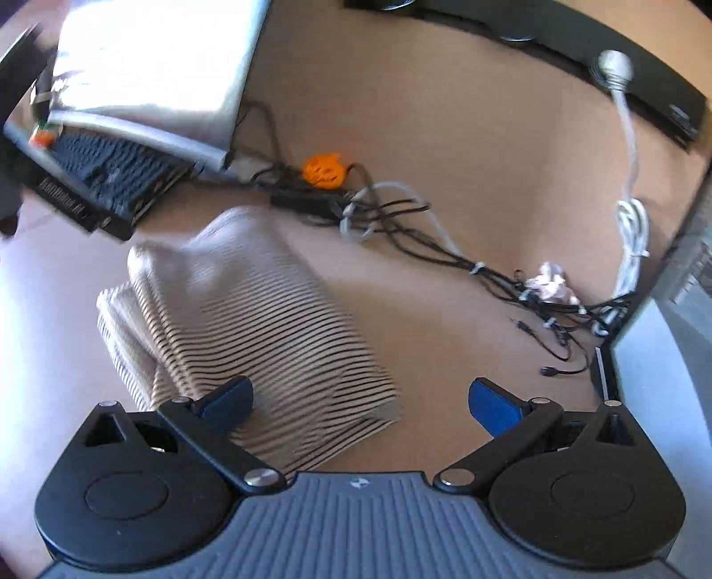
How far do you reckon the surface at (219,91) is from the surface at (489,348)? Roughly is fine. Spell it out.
three hundred seventy-four millimetres

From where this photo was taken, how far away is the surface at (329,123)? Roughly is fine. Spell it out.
four hundred seventeen millimetres

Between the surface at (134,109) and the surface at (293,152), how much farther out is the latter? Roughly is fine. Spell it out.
one hundred forty-five millimetres

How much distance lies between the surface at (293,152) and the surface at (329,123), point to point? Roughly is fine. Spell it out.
seventy-seven millimetres

